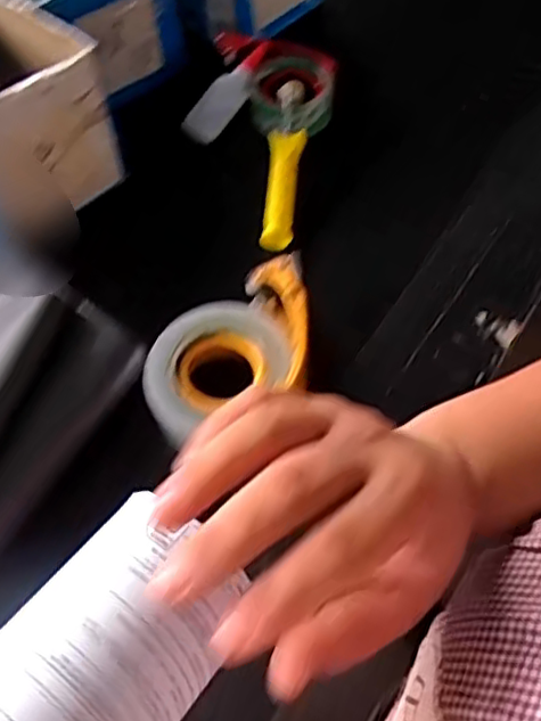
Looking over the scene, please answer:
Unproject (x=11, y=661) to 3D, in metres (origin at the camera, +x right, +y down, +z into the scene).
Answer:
(-0.082, 0.095, 0.234)

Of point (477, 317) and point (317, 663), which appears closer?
point (317, 663)

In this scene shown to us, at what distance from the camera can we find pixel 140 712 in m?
0.24

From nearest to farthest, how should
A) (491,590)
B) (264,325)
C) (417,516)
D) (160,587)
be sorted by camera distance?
(160,587) → (417,516) → (491,590) → (264,325)

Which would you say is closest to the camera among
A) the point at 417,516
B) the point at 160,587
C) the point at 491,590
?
the point at 160,587

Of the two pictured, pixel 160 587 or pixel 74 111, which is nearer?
pixel 160 587

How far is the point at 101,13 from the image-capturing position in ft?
2.32

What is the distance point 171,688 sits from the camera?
0.25m

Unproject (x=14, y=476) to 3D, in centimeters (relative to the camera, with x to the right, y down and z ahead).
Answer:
(-20.3, 9.1, 57.0)

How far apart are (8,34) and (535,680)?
72.3 centimetres

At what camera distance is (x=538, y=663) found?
0.26 meters

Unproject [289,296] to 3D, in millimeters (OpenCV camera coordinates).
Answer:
(16, -53, 581)

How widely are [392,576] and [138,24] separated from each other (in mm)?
664

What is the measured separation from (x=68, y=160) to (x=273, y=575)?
0.54 m

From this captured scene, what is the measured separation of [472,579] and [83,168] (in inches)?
20.68

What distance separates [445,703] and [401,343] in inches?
15.47

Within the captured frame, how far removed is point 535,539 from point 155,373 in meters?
0.33

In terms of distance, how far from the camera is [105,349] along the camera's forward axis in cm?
59.6

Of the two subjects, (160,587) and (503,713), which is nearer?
(160,587)

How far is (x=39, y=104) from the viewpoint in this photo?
1.937 feet

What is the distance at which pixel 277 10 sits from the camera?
0.82 metres

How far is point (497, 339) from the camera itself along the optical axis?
0.63 m

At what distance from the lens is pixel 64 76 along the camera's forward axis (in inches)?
23.83
